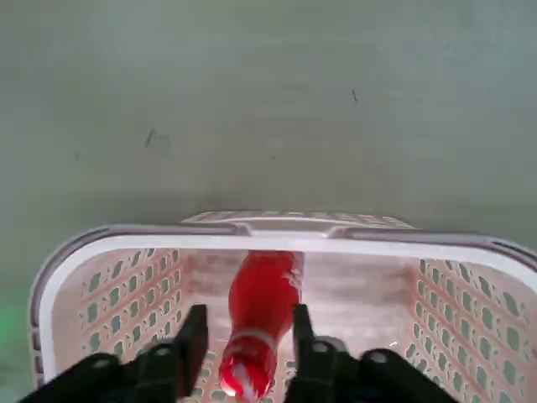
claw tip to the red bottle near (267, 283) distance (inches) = 0.8
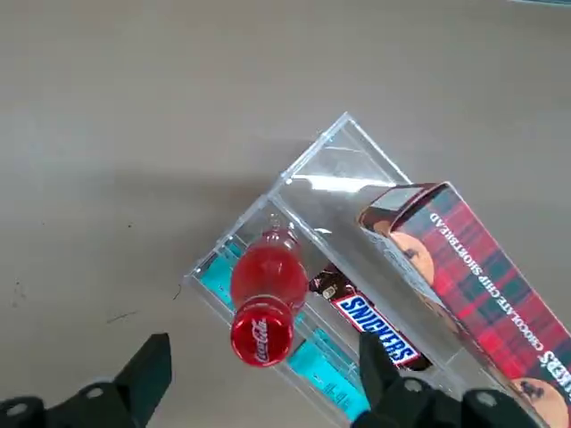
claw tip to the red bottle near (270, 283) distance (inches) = 1.5
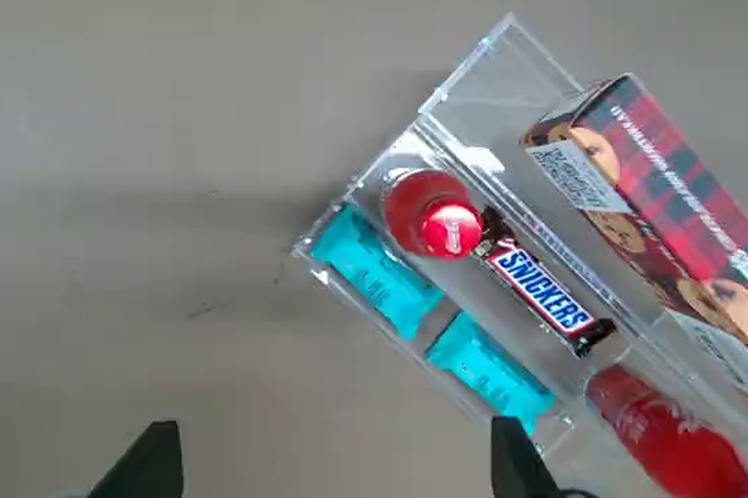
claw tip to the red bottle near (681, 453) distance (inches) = 10.6
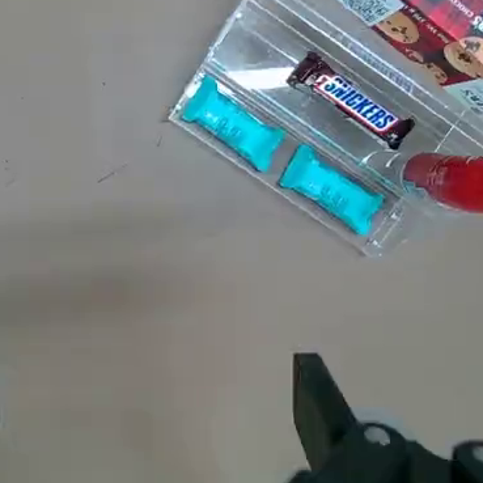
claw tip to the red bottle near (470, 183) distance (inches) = 15.6
